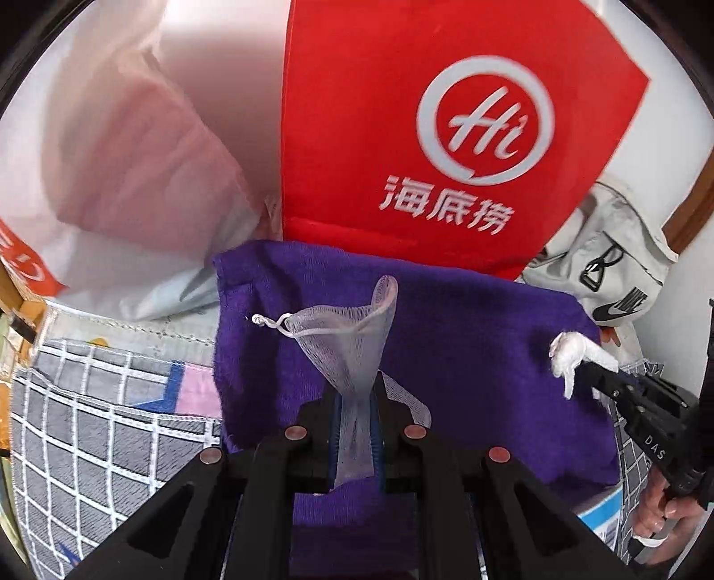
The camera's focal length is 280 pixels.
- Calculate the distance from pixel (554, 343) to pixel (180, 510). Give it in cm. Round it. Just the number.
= 23
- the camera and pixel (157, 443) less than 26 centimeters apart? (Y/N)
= Y
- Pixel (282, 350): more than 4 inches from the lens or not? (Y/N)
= Y
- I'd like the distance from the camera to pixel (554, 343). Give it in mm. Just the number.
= 163
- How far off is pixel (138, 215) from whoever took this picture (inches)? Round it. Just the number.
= 4
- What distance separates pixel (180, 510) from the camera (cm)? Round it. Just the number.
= 4
